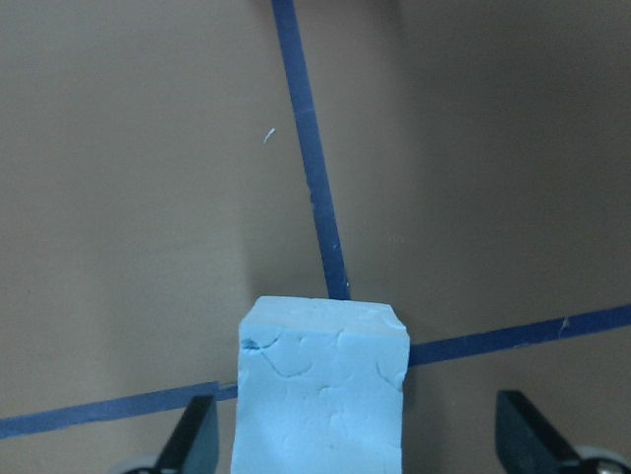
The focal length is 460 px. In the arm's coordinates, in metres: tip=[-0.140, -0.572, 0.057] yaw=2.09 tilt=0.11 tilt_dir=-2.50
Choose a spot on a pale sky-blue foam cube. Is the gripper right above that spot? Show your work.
Pale sky-blue foam cube: pixel (321, 391)
Going straight down, the gripper lands at: (353, 403)
Offset right in the image ≈ -0.011 m
Offset up in the image ≈ 0.006 m
Image right, in the arm's axes = (cos(yaw), sin(yaw)) = (cos(2.09), sin(2.09)) = (-0.496, 0.868)
Image up, in the arm's axes = (-sin(yaw), cos(yaw)) = (-0.868, -0.496)
Move = offset right × image right + offset up × image up = -0.011 × (-0.496, 0.868) + 0.006 × (-0.868, -0.496) = (0.000, -0.013) m
New position = tip + move = (-0.140, -0.572) + (0.000, -0.013) = (-0.140, -0.585) m
Length of the move = √(0.000² + (-0.013)²) = 0.013 m
Lined up (within 0.02 m)? 0.013 < 0.02, so yes
